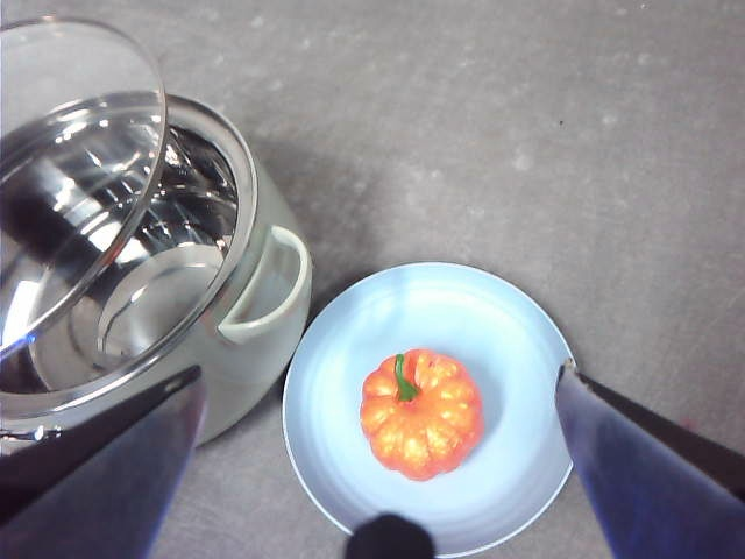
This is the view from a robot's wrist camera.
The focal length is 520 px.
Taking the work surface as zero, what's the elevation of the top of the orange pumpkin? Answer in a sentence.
Measured up from the work surface, the highest point of the orange pumpkin is at 64 mm.
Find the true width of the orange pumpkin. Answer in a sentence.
The physical width of the orange pumpkin comes out to 73 mm.
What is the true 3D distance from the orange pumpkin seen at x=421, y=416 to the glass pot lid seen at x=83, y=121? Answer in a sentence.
The distance separating the orange pumpkin seen at x=421, y=416 and the glass pot lid seen at x=83, y=121 is roughly 308 mm.
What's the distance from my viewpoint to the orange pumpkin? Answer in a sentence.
In camera coordinates, the orange pumpkin has a depth of 313 mm.
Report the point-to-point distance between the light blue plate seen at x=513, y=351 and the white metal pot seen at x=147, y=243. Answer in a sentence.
The distance of the light blue plate seen at x=513, y=351 from the white metal pot seen at x=147, y=243 is about 299 mm.
